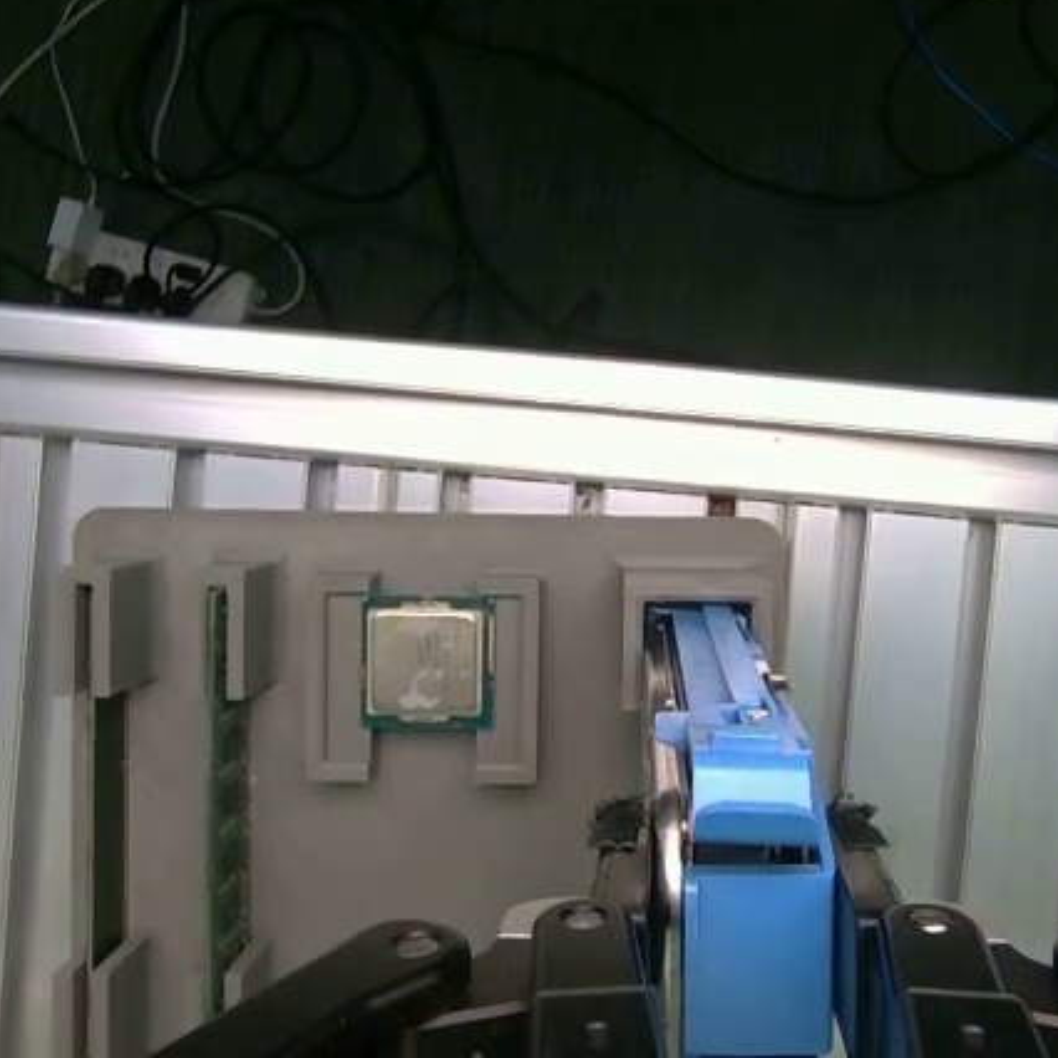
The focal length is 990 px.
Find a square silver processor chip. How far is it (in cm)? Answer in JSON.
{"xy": [425, 646], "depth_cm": 27.4}
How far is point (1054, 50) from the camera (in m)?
1.121
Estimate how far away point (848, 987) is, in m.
0.121
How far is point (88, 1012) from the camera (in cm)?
26.7
